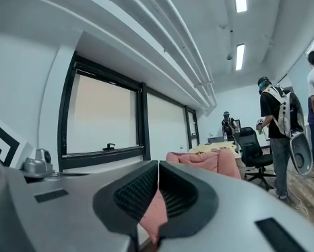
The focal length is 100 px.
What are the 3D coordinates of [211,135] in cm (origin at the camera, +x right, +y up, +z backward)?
(199.9, -40.8, -346.3)

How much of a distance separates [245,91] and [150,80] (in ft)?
12.780

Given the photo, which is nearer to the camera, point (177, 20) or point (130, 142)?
point (177, 20)

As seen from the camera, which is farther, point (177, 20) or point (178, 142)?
point (178, 142)

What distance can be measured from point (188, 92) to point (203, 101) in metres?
0.991

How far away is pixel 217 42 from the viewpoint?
6.289 feet

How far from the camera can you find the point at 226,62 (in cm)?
265.7

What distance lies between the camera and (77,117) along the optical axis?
737 mm

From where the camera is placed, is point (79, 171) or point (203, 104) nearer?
point (79, 171)

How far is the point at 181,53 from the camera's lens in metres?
1.052

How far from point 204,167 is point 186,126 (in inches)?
75.15

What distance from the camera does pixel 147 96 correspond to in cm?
150.7

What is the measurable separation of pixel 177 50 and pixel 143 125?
3.279ft

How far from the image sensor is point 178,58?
1.142 meters

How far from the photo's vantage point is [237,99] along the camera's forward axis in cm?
314.4

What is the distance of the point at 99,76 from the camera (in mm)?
860

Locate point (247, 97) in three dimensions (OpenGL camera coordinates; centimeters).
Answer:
(339.9, 95.7, -292.3)
